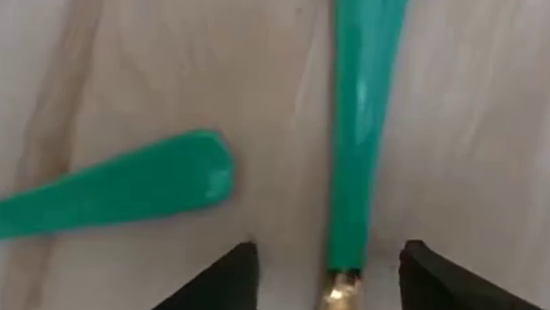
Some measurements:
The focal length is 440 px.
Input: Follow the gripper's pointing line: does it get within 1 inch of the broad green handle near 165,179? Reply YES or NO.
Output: NO
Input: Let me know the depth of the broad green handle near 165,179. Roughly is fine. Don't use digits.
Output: four inches
